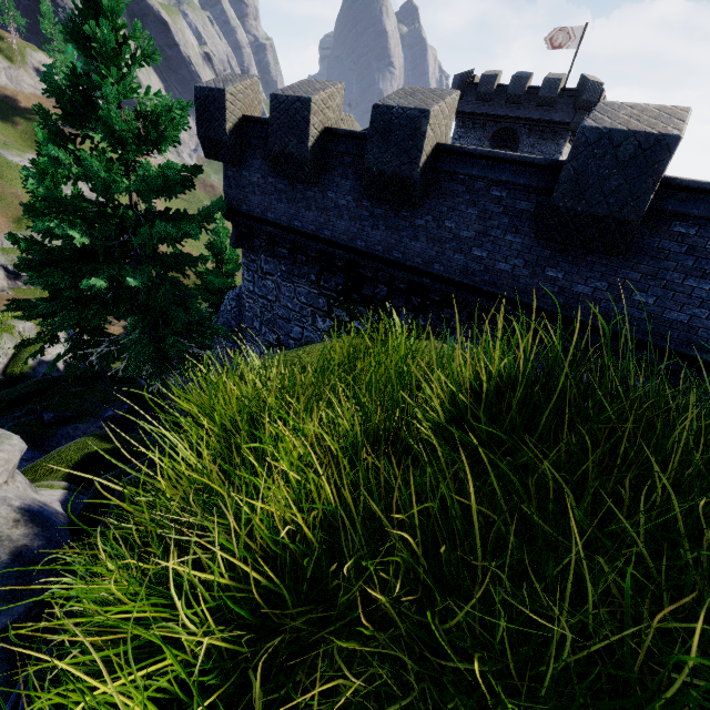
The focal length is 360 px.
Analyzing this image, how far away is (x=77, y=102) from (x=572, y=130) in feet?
109

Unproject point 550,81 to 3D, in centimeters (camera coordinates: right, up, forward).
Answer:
(1520, 2123, 2756)

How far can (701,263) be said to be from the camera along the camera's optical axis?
5773 mm

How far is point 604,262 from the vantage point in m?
6.49

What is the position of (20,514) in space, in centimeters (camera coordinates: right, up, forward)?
(-316, -150, 335)

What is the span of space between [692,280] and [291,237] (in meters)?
9.14

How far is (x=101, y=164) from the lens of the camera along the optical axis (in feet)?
26.8

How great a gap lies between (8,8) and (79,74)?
81.5 metres

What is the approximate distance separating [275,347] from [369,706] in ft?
42.0

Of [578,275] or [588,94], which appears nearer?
[578,275]

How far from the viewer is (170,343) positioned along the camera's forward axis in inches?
374

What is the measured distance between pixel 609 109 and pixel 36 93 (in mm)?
87399

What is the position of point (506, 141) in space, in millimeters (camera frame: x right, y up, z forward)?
(13757, 19400, 32250)

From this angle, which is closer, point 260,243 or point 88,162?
point 88,162

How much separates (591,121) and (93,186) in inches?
415

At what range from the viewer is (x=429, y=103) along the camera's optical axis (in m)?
6.99

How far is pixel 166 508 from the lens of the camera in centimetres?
194

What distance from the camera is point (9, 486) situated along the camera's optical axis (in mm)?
3613

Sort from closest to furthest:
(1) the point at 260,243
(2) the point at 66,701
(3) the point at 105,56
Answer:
1. (2) the point at 66,701
2. (3) the point at 105,56
3. (1) the point at 260,243

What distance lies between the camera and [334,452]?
2.17 metres

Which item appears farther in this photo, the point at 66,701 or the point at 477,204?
the point at 477,204

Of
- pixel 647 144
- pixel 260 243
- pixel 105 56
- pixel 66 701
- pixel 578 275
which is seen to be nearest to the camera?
pixel 66 701

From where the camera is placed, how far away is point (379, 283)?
9.91 m
